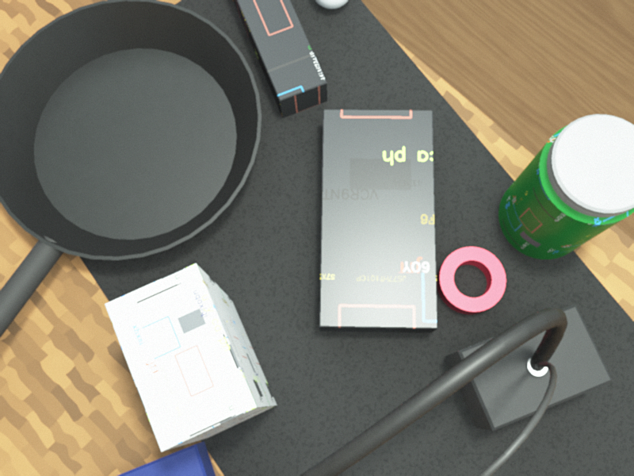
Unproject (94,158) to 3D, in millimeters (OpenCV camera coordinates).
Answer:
(-202, -72, 613)

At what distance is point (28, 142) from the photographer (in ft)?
2.008

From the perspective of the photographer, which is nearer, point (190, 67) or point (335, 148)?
point (335, 148)

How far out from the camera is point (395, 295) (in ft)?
1.786

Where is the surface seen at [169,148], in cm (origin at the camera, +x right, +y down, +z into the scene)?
(-13.5, -8.1, 61.4)

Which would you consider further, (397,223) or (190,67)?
(190,67)

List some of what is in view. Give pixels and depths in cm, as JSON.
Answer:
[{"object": "pan", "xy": [120, 135], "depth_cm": 61.8}]

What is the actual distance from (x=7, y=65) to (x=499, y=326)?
0.484 m

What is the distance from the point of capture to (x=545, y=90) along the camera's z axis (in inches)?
59.09

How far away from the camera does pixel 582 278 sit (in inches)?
22.92

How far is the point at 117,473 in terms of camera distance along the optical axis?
1.814 ft

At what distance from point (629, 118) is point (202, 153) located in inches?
46.85

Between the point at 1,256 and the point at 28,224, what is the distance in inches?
2.41

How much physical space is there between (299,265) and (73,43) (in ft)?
0.957

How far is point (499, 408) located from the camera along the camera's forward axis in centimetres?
49.6

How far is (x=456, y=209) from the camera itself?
1.965ft

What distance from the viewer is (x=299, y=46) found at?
59.7 cm

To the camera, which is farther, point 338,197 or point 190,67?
point 190,67
